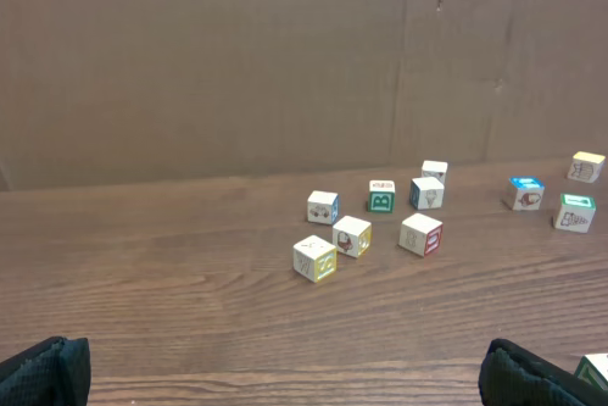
In this shot, the vertical image direction of the green-faced cube located at <383, 187> with respect to the whitish cube located at <312, 250> is up.
the location of the green-faced cube located at <383, 187> relative to the white cube located at <350, 229>, in camera left/right, up/down, forward/back: 5.7 centimetres to the right, 5.1 centimetres up and 8.1 centimetres forward
